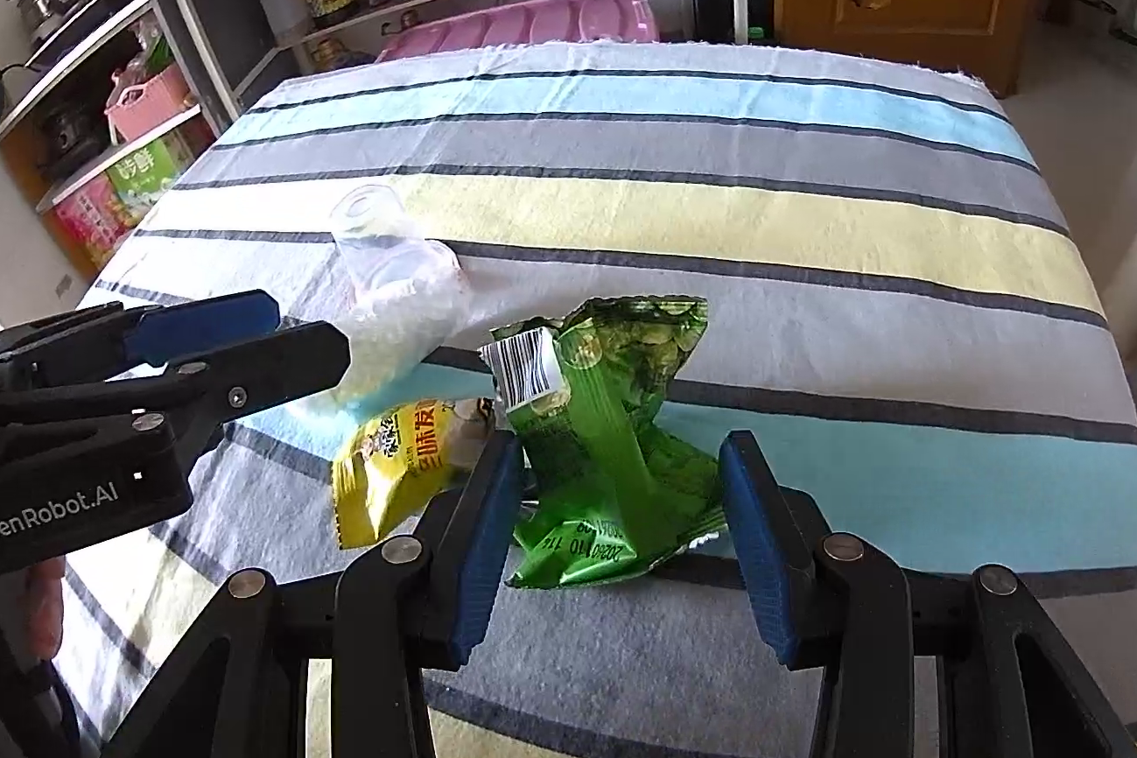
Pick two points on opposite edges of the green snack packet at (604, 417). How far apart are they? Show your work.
Actual span: about 6.4 cm
Edge pixels: (590, 301), (624, 578)
Span in the image = sqrt((624 - 590)^2 + (578 - 301)^2) = 279 px
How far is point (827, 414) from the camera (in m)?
0.147
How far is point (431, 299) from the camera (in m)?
0.168
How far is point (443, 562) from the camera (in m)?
0.075
